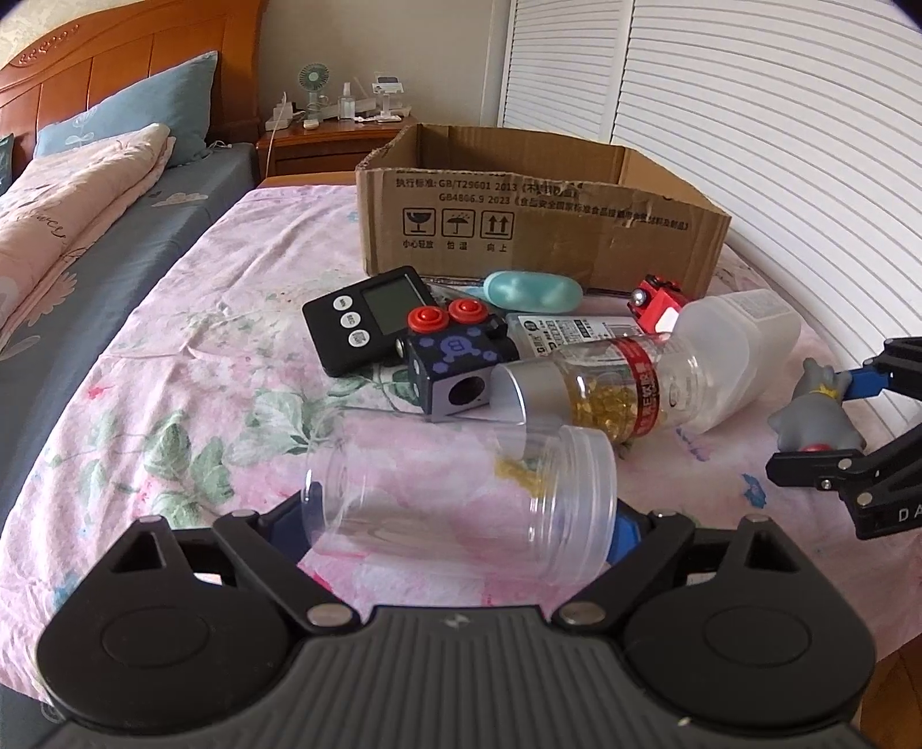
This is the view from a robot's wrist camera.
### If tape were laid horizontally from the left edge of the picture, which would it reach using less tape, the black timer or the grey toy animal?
the black timer

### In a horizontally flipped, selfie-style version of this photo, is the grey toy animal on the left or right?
left

